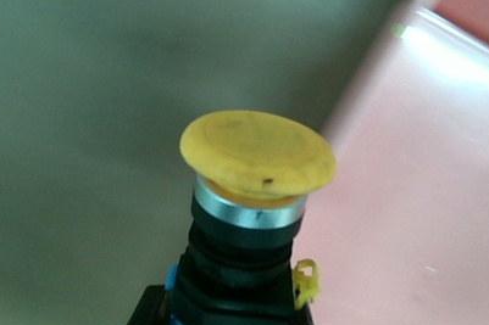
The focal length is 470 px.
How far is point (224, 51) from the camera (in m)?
0.303
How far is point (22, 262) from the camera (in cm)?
35.9
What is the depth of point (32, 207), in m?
0.346
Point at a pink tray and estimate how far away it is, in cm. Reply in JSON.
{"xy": [474, 235], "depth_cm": 31.8}
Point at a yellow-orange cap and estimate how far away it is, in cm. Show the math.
Position in the image: (266, 158)
Edge pixels: (184, 157), (333, 157)
Apparent size = 333 − 184 = 149 px
Real size ≈ 4.1 cm
Depth = focal length × real size ÷ apparent size = 470 × 4.1 ÷ 149 = 12.9 cm
